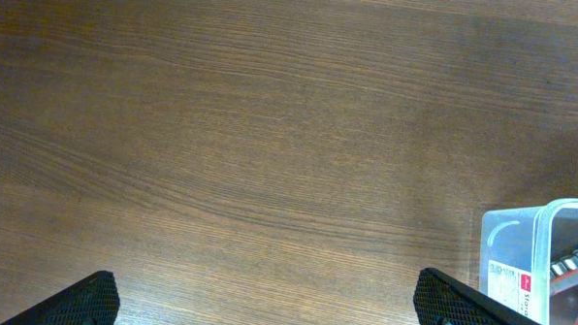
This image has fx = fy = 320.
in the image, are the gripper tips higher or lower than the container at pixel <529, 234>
lower

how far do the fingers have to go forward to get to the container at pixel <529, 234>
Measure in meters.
about 0.124 m

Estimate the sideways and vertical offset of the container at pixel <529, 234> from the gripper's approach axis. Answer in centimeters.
20.1 cm to the right, 7.3 cm down

